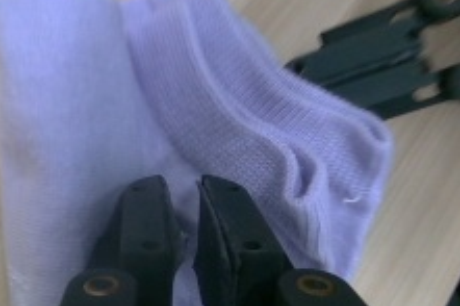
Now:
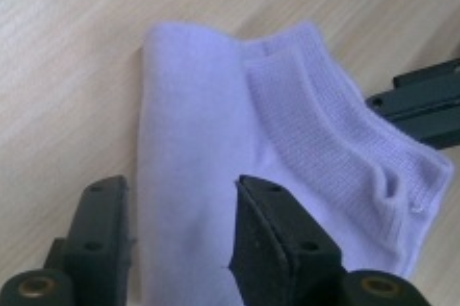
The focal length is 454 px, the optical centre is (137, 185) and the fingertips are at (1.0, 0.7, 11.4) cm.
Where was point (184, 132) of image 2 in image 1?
[48, 131]
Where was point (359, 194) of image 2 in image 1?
[272, 189]
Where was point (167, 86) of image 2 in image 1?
[17, 71]
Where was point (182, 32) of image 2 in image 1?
out of view
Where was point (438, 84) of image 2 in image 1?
[371, 39]
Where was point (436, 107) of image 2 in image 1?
[368, 69]
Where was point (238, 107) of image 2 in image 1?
[122, 86]
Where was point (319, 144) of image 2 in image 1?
[219, 131]
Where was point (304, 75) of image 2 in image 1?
[194, 41]
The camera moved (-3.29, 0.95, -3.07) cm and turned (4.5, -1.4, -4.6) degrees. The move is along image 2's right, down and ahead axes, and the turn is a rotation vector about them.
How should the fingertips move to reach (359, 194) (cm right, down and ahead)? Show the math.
Match in image 1: (272, 189)
Lens distortion: small
With the camera's turn undone = (272, 189) rotated by (-4.5, 1.4, 4.6) degrees = (283, 236)
Parallax in x = 283 - 359 = -76 px
Pixels from centre = 283 - 137 = 146 px
Depth = (focal length * move right - pixels from centre * move ahead) / parallax = (454 * (-3.29) - 146 * (-3.07)) / (-76) = (-1493.66 - (-448.22)) / (-76) = -1045.44 / (-76) = 13.8 cm
Right of the camera = (x - centre x) * depth / focal length = (359 - 137) * 13.8 / 454 = 6.7 cm
Down from the camera = (y - centre y) * depth / focal length = (194 - 185) * 13.8 / 454 = 0.3 cm
Offset = (right, down, depth) - fingertips = (6.7, 0.3, 13.8) - (1.0, 0.7, 11.4) = (5.7, -0.4, 2.4) cm
Would the fingertips close on that exact spot? no
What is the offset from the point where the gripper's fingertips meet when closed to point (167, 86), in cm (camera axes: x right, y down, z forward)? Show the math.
Match in image 1: (17, 71)
Lens distortion: small
With the camera's turn undone = (17, 71) rotated by (-4.5, 1.4, 4.6) degrees = (39, 100)
Parallax in x = 39 - 167 = -128 px
Pixels from centre = 39 - 137 = -98 px
Depth = (focal length * move right - pixels from centre * move ahead) / parallax = (454 * (-3.29) - (-98) * (-3.07)) / (-128) = (-1493.66 - 300.86) / (-128) = -1794.52 / (-128) = 14.0 cm
Right of the camera = (x - centre x) * depth / focal length = (167 - 137) * 14.0 / 454 = 0.9 cm
Down from the camera = (y - centre y) * depth / focal length = (86 - 185) * 14.0 / 454 = -3.1 cm
Offset = (right, down, depth) - fingertips = (0.9, -3.1, 14.0) - (1.0, 0.7, 11.4) = (-0.1, -3.8, 2.6) cm
Would the fingertips close on that exact spot? no
